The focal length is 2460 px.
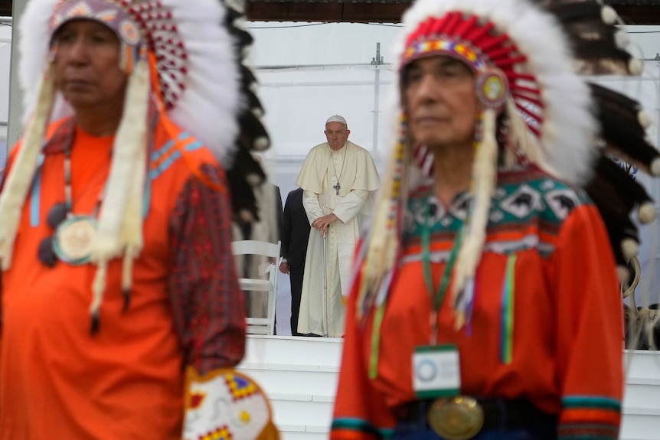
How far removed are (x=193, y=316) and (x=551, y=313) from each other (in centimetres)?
77

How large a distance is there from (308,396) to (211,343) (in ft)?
22.1

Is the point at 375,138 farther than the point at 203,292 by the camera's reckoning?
Yes

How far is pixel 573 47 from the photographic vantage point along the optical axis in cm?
641

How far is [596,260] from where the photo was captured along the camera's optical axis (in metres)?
5.20

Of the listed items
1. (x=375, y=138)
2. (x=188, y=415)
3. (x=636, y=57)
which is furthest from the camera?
(x=375, y=138)

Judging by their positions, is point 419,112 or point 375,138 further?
point 375,138

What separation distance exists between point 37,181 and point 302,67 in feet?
44.9

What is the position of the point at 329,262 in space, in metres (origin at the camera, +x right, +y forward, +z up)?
(0.00, 18.09, -0.32)

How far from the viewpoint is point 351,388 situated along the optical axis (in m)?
5.53

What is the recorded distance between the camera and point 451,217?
18.2 ft

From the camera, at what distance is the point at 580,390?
5.03m

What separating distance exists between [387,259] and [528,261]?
49 centimetres

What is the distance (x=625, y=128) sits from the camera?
21.0 ft

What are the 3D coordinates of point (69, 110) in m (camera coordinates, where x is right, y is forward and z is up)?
(-0.64, 6.02, 0.27)

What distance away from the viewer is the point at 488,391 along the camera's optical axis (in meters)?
5.15

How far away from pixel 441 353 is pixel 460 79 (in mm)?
704

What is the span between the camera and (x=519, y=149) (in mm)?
5668

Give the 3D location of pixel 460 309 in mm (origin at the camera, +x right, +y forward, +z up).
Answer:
(277, 5215, -190)

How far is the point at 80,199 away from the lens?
551cm

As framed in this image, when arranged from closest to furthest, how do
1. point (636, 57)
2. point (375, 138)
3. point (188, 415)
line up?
point (188, 415)
point (636, 57)
point (375, 138)

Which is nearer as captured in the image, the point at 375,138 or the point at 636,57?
the point at 636,57

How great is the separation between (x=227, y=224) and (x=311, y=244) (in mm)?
12931
